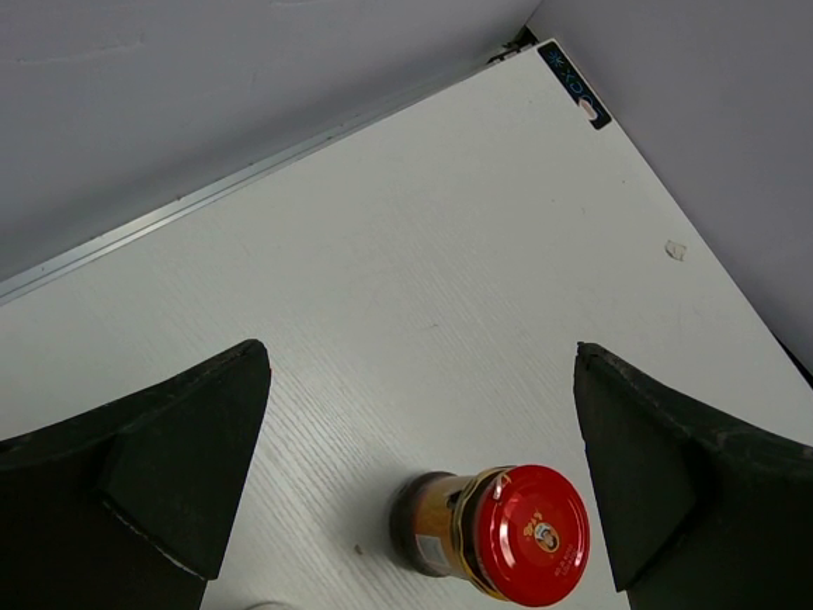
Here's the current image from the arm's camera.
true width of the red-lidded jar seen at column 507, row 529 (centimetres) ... 5.7
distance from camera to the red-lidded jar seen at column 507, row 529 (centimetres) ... 26.2
